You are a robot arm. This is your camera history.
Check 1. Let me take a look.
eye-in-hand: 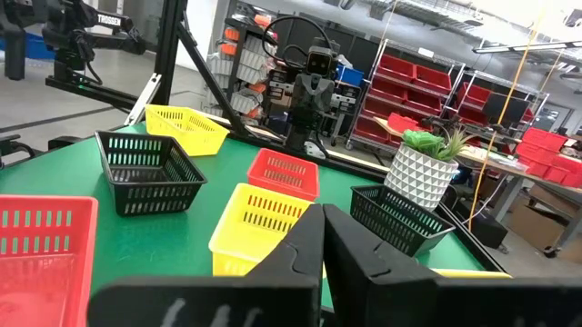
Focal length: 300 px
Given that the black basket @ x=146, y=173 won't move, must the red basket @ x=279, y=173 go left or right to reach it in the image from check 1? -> Left.
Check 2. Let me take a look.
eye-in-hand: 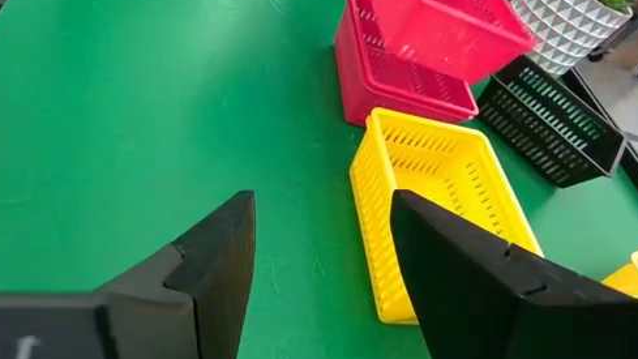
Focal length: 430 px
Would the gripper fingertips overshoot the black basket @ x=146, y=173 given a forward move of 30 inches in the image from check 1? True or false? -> True.
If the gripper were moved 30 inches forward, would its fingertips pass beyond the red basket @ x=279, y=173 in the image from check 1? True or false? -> True.
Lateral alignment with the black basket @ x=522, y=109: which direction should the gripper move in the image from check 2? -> Right.
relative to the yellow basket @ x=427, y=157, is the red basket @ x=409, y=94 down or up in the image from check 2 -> Up.
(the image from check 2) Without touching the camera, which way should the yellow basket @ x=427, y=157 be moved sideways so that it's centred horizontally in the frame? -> Left.
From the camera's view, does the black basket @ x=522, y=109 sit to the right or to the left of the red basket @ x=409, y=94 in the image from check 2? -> Right.
